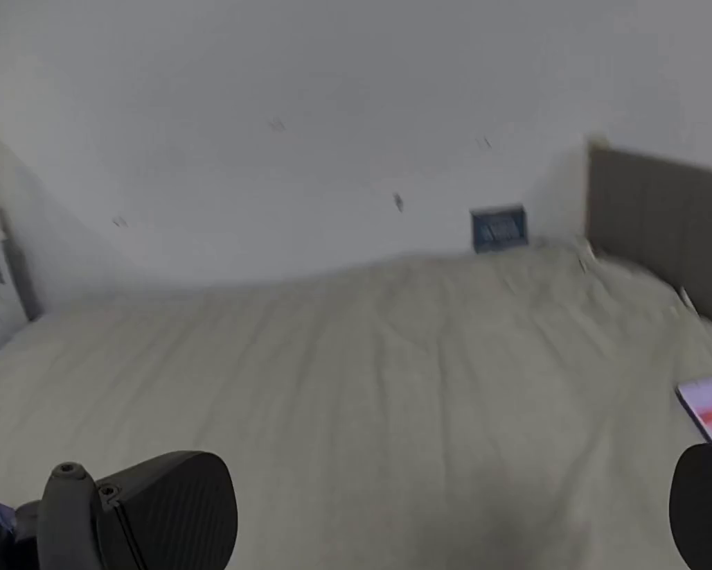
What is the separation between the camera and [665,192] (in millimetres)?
624

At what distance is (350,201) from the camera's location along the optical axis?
118.2cm

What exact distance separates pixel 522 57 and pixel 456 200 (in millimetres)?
492

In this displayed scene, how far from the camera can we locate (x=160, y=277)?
1326mm

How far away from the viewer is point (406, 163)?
1.125 m

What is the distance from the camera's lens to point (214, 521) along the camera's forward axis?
8.4 cm

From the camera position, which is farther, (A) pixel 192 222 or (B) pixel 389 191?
(A) pixel 192 222

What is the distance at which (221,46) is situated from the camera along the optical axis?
102.0 centimetres

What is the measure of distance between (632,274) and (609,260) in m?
0.123

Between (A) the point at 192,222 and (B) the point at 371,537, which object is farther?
(A) the point at 192,222

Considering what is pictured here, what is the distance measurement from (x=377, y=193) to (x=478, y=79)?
45.9cm

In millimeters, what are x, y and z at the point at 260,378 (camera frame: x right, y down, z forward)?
(-186, 175, 730)

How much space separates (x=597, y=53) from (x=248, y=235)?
1255 millimetres

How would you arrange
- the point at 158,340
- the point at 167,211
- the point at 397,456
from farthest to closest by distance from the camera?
1. the point at 167,211
2. the point at 158,340
3. the point at 397,456

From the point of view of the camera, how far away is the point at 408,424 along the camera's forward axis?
557mm

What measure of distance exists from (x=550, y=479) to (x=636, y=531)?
0.414ft

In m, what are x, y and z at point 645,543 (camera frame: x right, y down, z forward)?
(0.284, 0.293, 0.283)

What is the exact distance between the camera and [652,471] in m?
0.353

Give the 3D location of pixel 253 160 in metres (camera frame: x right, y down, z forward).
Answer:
(-0.326, -0.366, 1.152)

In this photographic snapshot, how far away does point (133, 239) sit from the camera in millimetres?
1281

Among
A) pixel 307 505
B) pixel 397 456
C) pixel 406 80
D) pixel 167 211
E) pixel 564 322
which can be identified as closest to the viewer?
pixel 307 505

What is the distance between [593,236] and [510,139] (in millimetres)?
390
